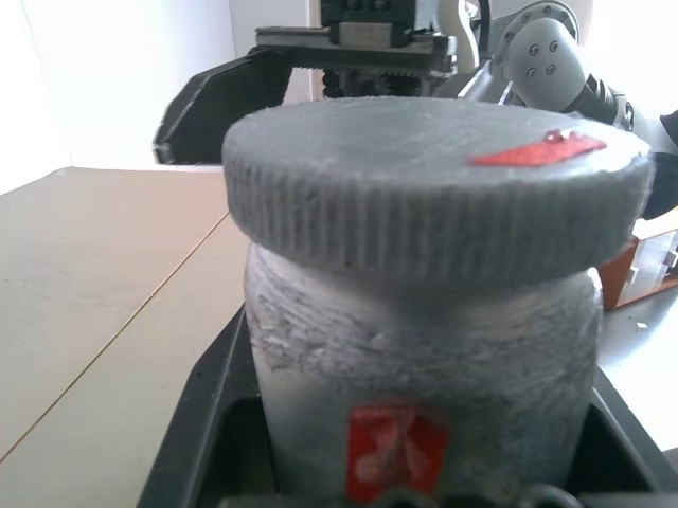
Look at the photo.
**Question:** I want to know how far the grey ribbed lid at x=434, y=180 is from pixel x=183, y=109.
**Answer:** 7.7 cm.

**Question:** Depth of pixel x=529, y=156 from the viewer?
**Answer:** 5.5 cm.

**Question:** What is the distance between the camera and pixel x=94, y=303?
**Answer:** 38.1 cm.

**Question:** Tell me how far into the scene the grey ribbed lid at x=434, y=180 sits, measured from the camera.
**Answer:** 4.7 cm.

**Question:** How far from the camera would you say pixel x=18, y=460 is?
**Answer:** 24.5 cm.

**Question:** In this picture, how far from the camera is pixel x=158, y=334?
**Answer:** 34.5 cm.

